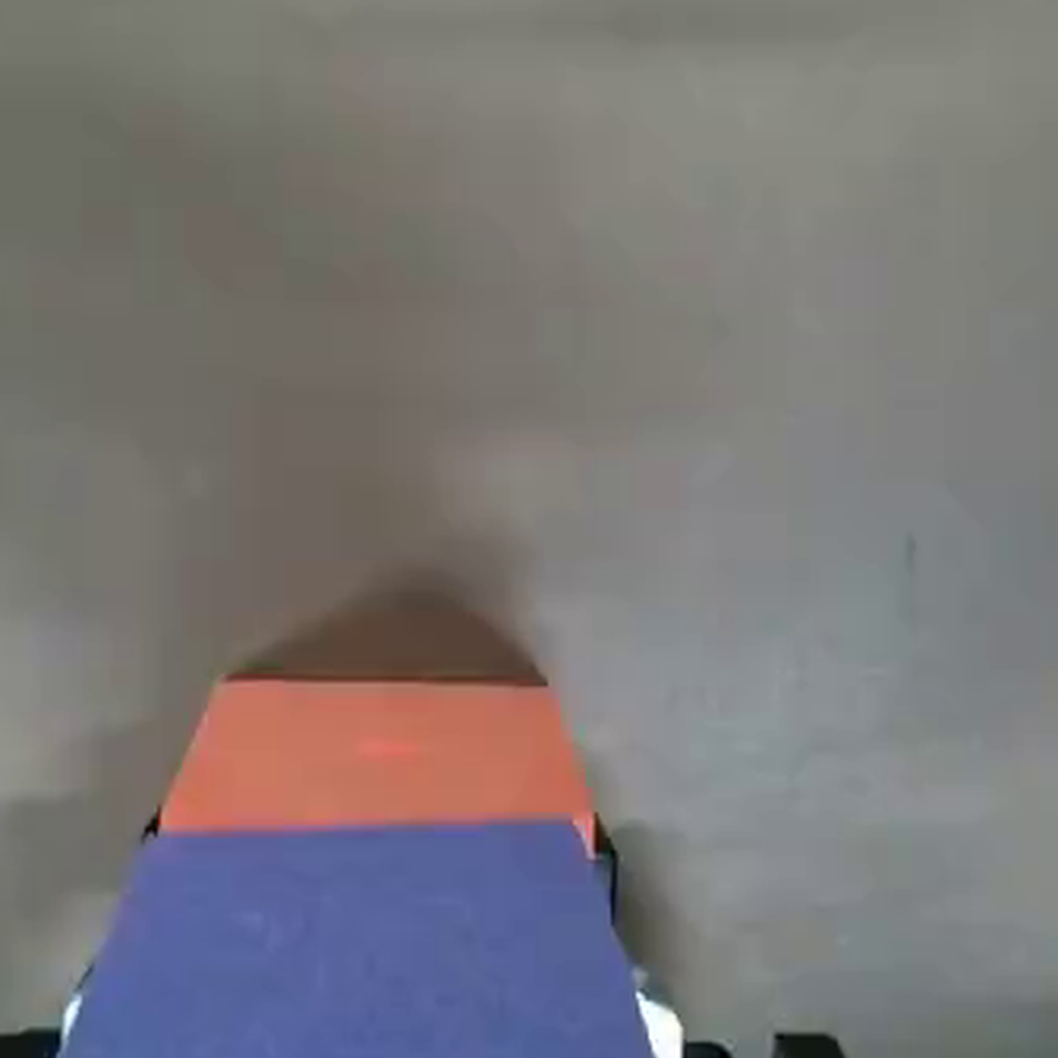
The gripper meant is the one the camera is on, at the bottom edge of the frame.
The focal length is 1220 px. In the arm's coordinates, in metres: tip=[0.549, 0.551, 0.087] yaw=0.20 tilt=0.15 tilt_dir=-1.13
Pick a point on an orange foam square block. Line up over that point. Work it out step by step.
Orange foam square block: at (373, 750)
Going straight down, the gripper lands at: (422, 1043)
Gap right in the picture: about -0.007 m
Gap up in the picture: about 0.024 m
Picture right, in the arm's axes = (cos(yaw), sin(yaw)) = (cos(0.20), sin(0.20)) = (0.980, 0.199)
Picture up, in the arm's axes = (-sin(yaw), cos(yaw)) = (-0.199, 0.980)
Move = gap right * picture right + gap up * picture up = -0.007 * (0.980, 0.199) + 0.024 * (-0.199, 0.980) = (-0.012, 0.022) m
Target = tip + move = (0.549, 0.551) + (-0.012, 0.022) = (0.537, 0.573) m
Distance to move = sqrt((-0.012)^2 + 0.022^2) = 0.025 m
Lined up before moving (within 0.02 m)? 0.025 >= 0.02, so no
